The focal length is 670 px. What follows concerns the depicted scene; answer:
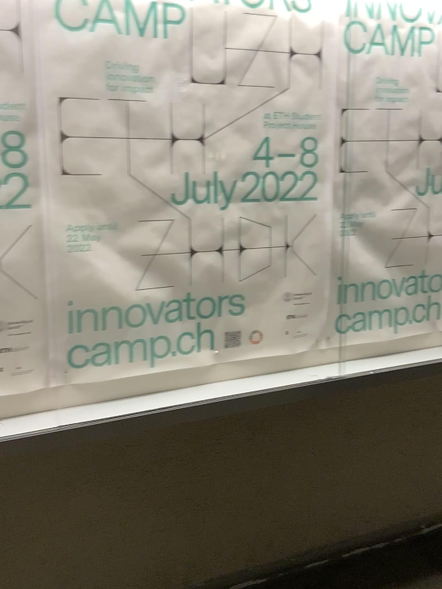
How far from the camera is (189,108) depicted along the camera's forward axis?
6.27ft

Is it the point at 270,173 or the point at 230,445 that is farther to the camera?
the point at 230,445

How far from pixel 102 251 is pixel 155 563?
3.48ft

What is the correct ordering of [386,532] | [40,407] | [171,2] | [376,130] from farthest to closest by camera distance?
[386,532]
[376,130]
[40,407]
[171,2]

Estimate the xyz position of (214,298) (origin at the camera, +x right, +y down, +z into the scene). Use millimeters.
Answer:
(-19, 12, 2079)

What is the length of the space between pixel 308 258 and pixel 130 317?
2.01 ft

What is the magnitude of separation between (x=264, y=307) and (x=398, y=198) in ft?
2.00

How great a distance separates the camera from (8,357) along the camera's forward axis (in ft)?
6.14

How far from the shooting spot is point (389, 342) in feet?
7.81

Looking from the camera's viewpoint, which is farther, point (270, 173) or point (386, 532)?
point (386, 532)

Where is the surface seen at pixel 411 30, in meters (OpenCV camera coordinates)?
(0.63, -0.87, 2.13)

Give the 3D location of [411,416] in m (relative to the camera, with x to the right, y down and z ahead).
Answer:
(0.73, 0.47, 2.54)

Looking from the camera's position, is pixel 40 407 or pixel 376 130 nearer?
pixel 40 407

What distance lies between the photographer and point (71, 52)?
1.75 metres

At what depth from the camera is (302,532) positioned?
2.45 m

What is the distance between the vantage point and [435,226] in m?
2.34

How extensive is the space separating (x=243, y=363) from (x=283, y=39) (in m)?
1.02

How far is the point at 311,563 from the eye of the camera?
2.46 metres

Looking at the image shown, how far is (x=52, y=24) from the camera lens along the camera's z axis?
1.71m

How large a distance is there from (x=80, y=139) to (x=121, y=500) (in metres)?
1.12

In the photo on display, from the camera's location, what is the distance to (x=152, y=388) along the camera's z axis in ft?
6.80

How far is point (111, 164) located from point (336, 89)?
29.9 inches

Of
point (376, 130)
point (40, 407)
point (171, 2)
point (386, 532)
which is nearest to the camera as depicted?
point (171, 2)
